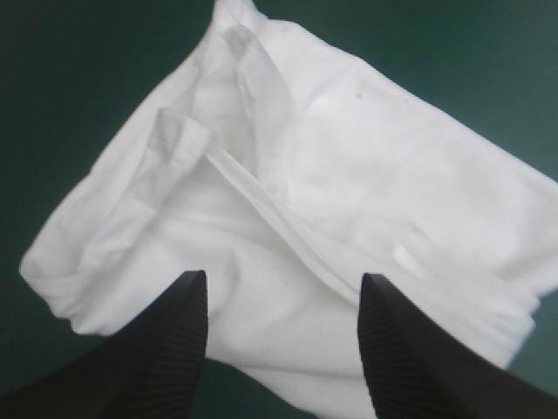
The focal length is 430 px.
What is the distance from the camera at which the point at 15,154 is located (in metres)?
0.340

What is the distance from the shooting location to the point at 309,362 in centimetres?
24.7

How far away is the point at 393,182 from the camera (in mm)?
247

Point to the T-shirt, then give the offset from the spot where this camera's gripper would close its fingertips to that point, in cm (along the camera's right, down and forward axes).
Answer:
[349, 201], offset (4.1, -2.5, 13.2)

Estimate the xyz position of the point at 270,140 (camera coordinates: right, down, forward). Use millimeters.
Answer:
(-5, -31, 276)

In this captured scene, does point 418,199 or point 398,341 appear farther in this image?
point 418,199

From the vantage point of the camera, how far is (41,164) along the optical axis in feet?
1.089

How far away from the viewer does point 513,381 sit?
71 mm

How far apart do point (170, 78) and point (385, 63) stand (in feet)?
0.497

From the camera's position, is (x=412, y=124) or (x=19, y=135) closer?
(x=412, y=124)

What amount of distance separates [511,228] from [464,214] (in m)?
0.024

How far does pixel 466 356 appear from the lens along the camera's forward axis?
0.079 meters

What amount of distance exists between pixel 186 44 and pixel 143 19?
44 millimetres

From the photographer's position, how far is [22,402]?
6.1 cm

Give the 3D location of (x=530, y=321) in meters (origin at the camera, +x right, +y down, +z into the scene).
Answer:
(0.126, 0.066, 0.217)

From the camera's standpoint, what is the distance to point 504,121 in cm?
24.3

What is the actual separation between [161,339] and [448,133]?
206 millimetres

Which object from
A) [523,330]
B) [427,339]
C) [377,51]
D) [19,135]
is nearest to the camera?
[427,339]
